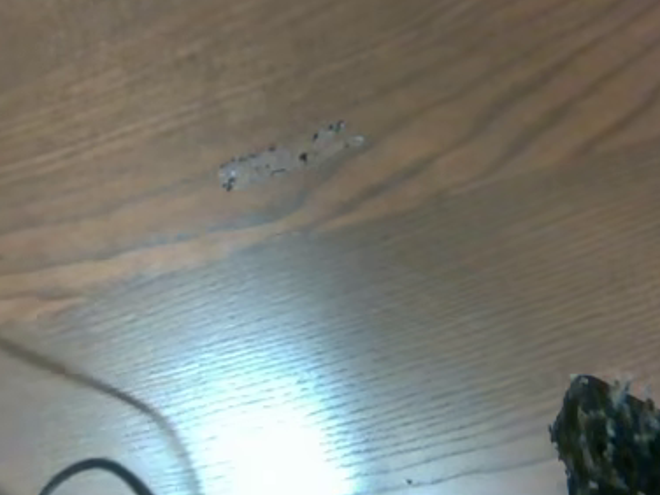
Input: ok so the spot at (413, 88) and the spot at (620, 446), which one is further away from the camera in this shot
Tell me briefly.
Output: The spot at (413, 88) is farther.
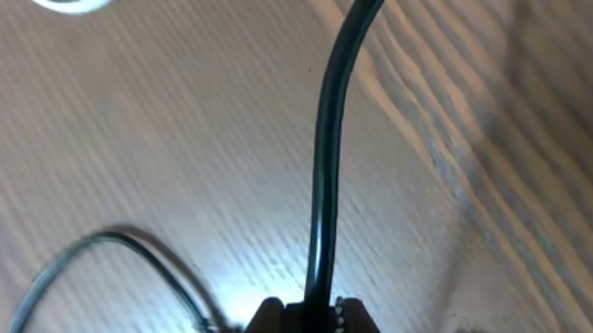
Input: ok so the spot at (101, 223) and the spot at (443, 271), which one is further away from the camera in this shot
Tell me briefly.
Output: The spot at (101, 223) is farther.
